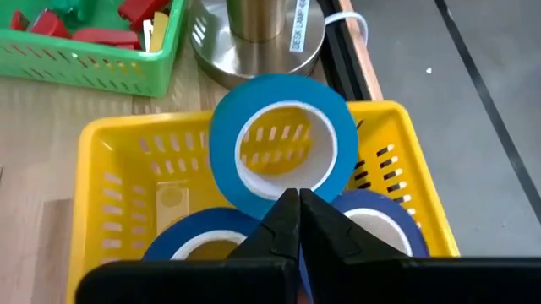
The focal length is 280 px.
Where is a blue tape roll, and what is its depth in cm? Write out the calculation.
Location: (275, 91)
Edges: (211, 160), (354, 123)
Size in the image = sqrt((354 - 211)^2 + (160 - 123)^2) = 148 px
Actual size ≈ 6.0 cm
Distance = focal length * actual size / size in the image = 280 * 6.0 / 148 = 11.4 cm
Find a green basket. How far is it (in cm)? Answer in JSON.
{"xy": [44, 58], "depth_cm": 14.2}
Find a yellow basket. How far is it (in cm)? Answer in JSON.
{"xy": [145, 181], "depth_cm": 14.9}
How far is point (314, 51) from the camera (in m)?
0.19
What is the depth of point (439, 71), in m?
1.48
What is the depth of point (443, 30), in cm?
162.5
